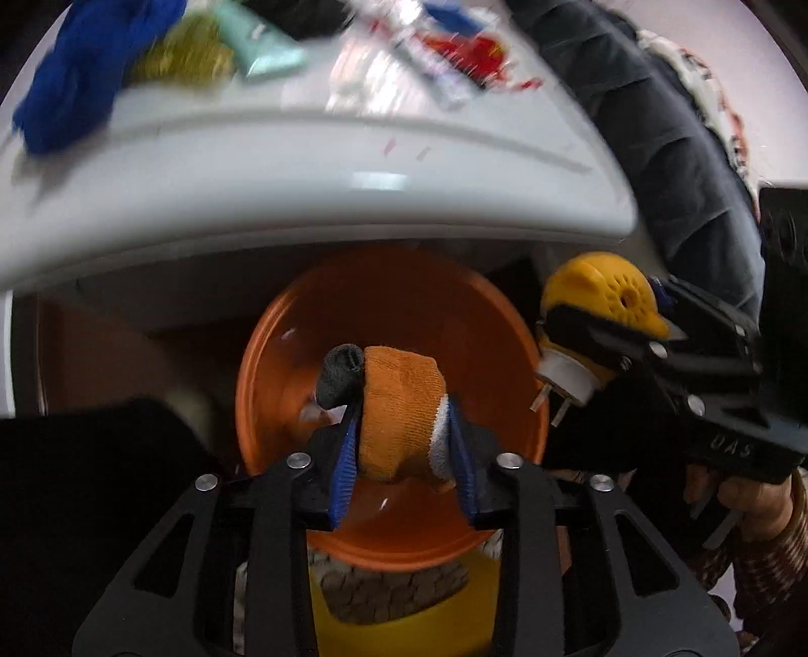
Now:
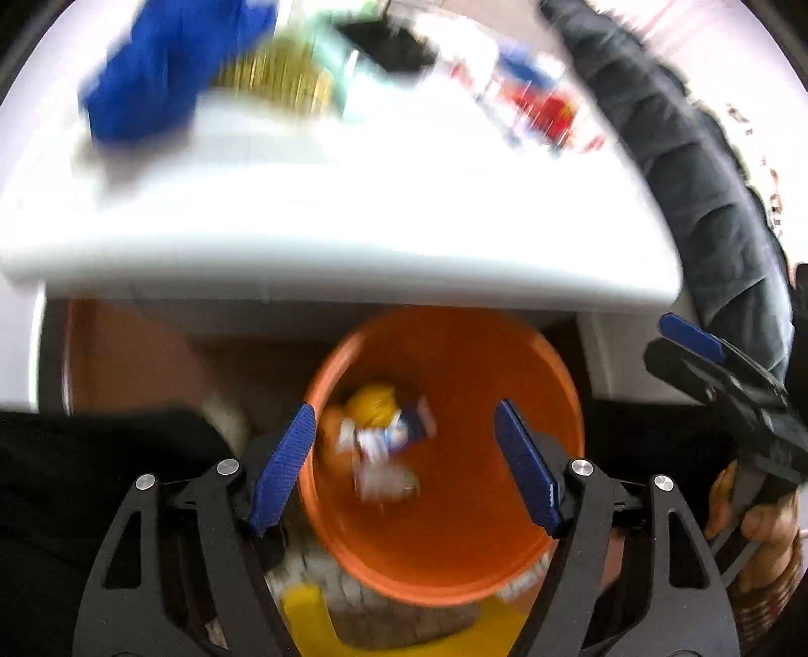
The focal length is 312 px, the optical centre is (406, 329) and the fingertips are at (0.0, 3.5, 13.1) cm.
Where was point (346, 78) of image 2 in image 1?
[252, 50]
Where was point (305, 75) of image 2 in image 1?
[212, 55]
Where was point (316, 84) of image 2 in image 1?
[223, 61]
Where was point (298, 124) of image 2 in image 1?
[209, 102]
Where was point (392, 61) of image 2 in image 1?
[300, 28]
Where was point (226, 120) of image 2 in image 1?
[141, 113]
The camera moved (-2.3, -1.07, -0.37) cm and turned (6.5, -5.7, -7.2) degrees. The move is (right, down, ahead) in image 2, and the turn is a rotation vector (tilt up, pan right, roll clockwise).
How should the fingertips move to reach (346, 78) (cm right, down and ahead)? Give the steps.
Match in image 1: (252, 50)
Lens distortion: too large to triangulate
Depth ≈ 14.8 cm
Right of the camera ≈ -3.8 cm
Down from the camera ≈ -16.0 cm
Offset = (right, down, depth) - fingertips = (-3.8, -16.0, 14.8) - (0.0, 3.5, 13.1) = (-3.8, -19.5, 1.7) cm
Is that point where the fingertips would close? no
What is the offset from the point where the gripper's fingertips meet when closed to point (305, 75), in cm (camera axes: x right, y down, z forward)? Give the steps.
Match in image 1: (212, 55)
Lens distortion: too large to triangulate
Depth ≈ 13.0 cm
Right of the camera ≈ -5.9 cm
Down from the camera ≈ -14.9 cm
Offset = (right, down, depth) - fingertips = (-5.9, -14.9, 13.0) - (0.0, 3.5, 13.1) = (-5.9, -18.4, -0.1) cm
Is that point where the fingertips would close? no
